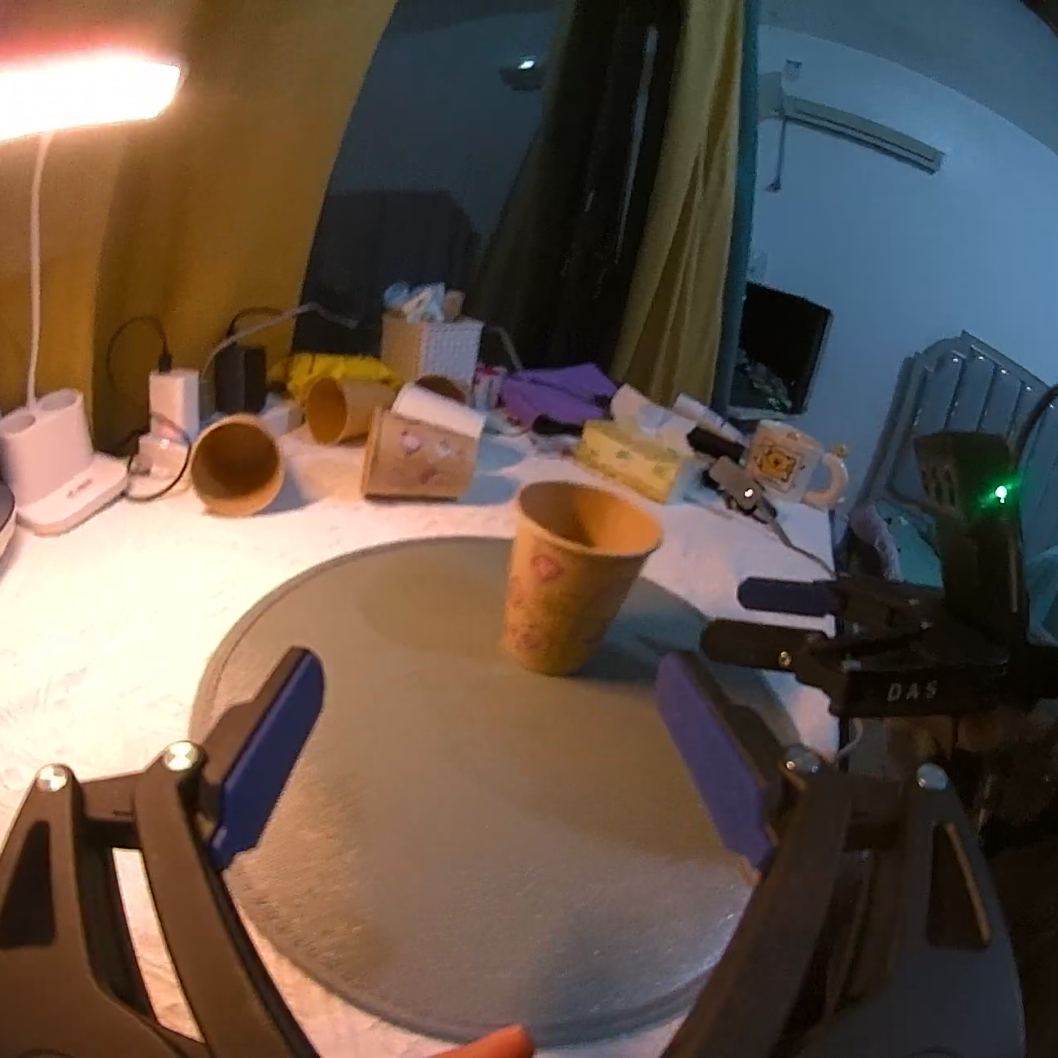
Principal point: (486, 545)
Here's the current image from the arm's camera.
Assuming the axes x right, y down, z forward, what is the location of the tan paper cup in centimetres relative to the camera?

(3.7, 2.2, 21.4)

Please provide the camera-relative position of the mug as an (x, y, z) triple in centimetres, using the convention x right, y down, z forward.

(38.5, -7.8, 54.1)

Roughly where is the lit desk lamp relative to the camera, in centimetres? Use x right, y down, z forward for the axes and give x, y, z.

(-33.5, -4.9, 28.4)

